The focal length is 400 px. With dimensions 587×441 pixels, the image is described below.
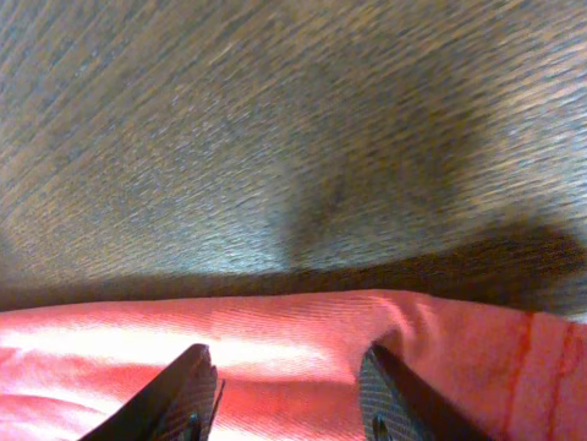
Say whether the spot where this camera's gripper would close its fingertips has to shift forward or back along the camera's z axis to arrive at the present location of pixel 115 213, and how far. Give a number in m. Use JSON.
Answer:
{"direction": "forward", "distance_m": 0.023}

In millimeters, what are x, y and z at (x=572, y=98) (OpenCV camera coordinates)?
(42, -18, 60)

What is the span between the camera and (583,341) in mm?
72

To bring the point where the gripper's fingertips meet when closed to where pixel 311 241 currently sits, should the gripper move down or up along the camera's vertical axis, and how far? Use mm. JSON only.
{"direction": "up", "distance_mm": 30}

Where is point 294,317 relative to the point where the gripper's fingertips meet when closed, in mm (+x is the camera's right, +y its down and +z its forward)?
(2, -10, 4)

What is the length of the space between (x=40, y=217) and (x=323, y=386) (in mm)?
111

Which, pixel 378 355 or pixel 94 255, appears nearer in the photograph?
pixel 378 355

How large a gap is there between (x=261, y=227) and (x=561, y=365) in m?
0.067

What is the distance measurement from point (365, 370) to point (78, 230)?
100mm

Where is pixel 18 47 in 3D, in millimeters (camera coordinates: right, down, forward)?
(-74, -47, 105)

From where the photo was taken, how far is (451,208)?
0.245 feet

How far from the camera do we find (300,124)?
0.080 meters

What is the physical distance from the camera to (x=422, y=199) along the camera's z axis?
3.00 inches

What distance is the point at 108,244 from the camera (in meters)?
0.126

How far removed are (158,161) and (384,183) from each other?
58 millimetres

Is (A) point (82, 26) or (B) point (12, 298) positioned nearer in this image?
(A) point (82, 26)

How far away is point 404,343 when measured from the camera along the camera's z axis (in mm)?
87

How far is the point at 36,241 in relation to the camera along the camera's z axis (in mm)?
145

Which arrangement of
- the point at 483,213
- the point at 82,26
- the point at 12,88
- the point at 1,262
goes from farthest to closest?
the point at 1,262, the point at 12,88, the point at 82,26, the point at 483,213

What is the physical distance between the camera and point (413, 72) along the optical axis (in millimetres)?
67

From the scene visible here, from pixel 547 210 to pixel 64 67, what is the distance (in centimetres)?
11.4

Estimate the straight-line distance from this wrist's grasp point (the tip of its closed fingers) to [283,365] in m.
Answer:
0.012

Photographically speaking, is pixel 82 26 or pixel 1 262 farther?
pixel 1 262

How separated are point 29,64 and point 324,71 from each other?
86 millimetres

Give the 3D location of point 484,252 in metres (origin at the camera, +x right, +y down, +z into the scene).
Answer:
(0.036, 0.006, 0.075)

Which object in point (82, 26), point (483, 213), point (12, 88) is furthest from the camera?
point (12, 88)

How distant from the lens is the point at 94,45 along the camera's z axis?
3.69 inches
